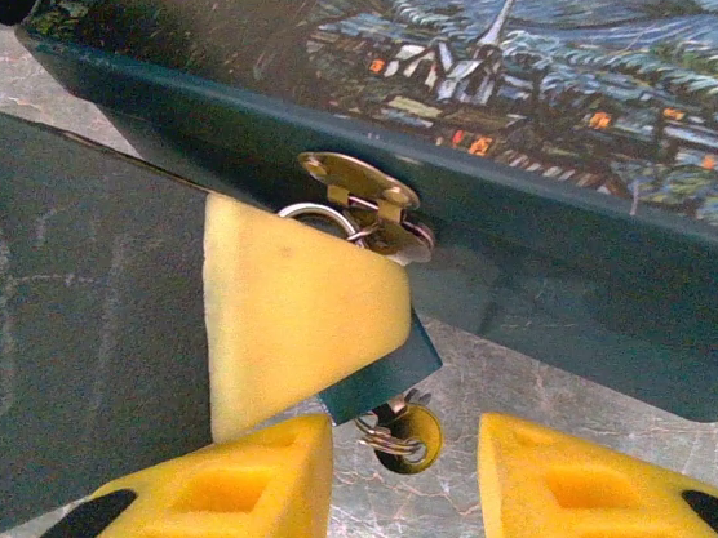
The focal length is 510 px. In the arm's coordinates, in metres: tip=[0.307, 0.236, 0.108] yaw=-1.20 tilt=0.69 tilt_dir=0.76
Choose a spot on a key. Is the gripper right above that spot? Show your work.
Key: at (411, 439)
Spot straight below the gripper: (437, 417)
Error right in the picture ≈ -0.005 m
Error up in the picture ≈ -0.005 m
Picture right, in the arm's axes = (cos(yaw), sin(yaw)) = (cos(-1.20), sin(-1.20)) = (0.362, -0.932)
Picture up, in the arm's axes = (-sin(yaw), cos(yaw)) = (0.932, 0.362)
Move = error right × picture right + error up × picture up = -0.005 × (0.362, -0.932) + (-0.005) × (0.932, 0.362) = (-0.006, 0.003) m
Target = tip + move = (0.307, 0.236) + (-0.006, 0.003) = (0.301, 0.239) m
Length of the move = √((-0.006)² + 0.003²) = 0.007 m
Lined up (within 0.02 m)? 0.007 < 0.02, so yes
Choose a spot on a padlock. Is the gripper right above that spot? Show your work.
Padlock: at (389, 374)
Spot straight below the gripper: (437, 417)
Error right in the picture ≈ -0.007 m
Error up in the picture ≈ 0.010 m
Picture right, in the arm's axes = (cos(yaw), sin(yaw)) = (cos(-1.20), sin(-1.20)) = (0.362, -0.932)
Picture up, in the arm's axes = (-sin(yaw), cos(yaw)) = (0.932, 0.362)
Move = error right × picture right + error up × picture up = -0.007 × (0.362, -0.932) + 0.010 × (0.932, 0.362) = (0.007, 0.010) m
Target = tip + move = (0.307, 0.236) + (0.007, 0.010) = (0.314, 0.246) m
Length of the move = √(0.007² + 0.010²) = 0.012 m
Lined up (within 0.02 m)? 0.012 < 0.02, so yes
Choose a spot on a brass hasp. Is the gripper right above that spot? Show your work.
Brass hasp: at (358, 190)
Spot straight below the gripper: (437, 417)
Error right in the picture ≈ -0.008 m
Error up in the picture ≈ 0.047 m
Picture right, in the arm's axes = (cos(yaw), sin(yaw)) = (cos(-1.20), sin(-1.20)) = (0.362, -0.932)
Picture up, in the arm's axes = (-sin(yaw), cos(yaw)) = (0.932, 0.362)
Move = error right × picture right + error up × picture up = -0.008 × (0.362, -0.932) + 0.047 × (0.932, 0.362) = (0.041, 0.024) m
Target = tip + move = (0.307, 0.236) + (0.041, 0.024) = (0.348, 0.260) m
Length of the move = √(0.041² + 0.024²) = 0.048 m
Lined up (within 0.02 m)? 0.048 ≥ 0.02, so no
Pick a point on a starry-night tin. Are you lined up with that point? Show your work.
Starry-night tin: at (567, 110)
Spot straight below the gripper: (437, 417)
Error right in the picture ≈ 0.032 m
Error up in the picture ≈ 0.055 m
Picture right, in the arm's axes = (cos(yaw), sin(yaw)) = (cos(-1.20), sin(-1.20)) = (0.362, -0.932)
Picture up, in the arm's axes = (-sin(yaw), cos(yaw)) = (0.932, 0.362)
Move = error right × picture right + error up × picture up = 0.032 × (0.362, -0.932) + 0.055 × (0.932, 0.362) = (0.063, -0.010) m
Target = tip + move = (0.307, 0.236) + (0.063, -0.010) = (0.370, 0.226) m
Length of the move = √(0.063² + (-0.010)²) = 0.064 m
Lined up (within 0.02 m)? 0.064 ≥ 0.02, so no
